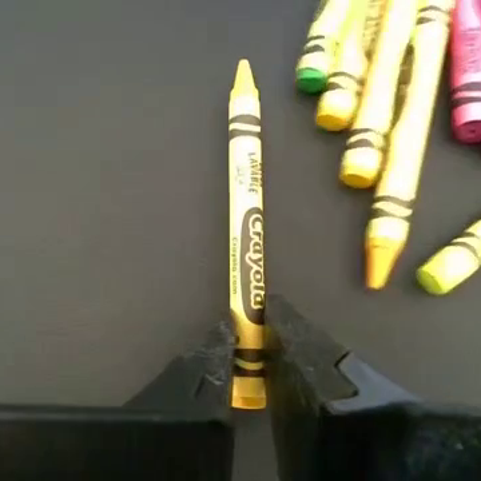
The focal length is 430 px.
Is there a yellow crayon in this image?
Yes.
